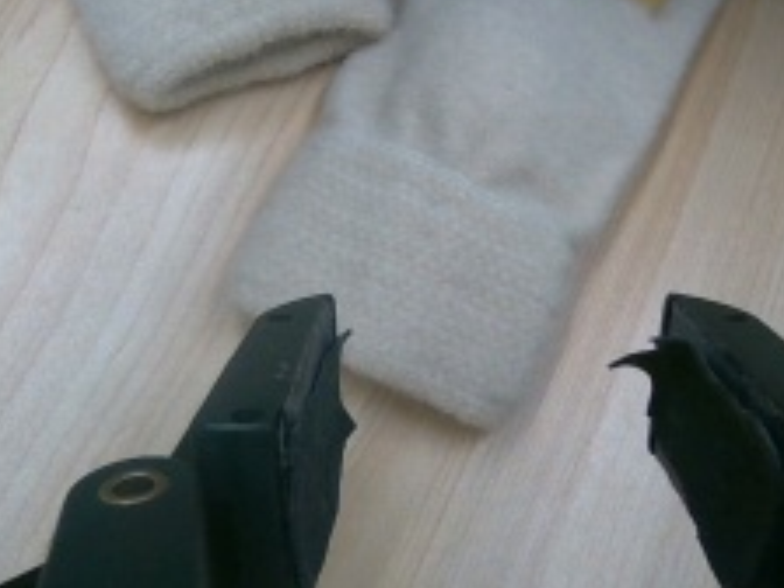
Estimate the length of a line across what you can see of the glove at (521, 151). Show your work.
Physical size ≈ 7.9 cm
Opposite edges: (347, 67), (618, 198)
Size in the image = √((618 − 347)² + (198 − 67)²) = 301 px
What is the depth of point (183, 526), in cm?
7.0
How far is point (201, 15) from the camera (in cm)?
18.8
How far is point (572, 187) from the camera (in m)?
0.192
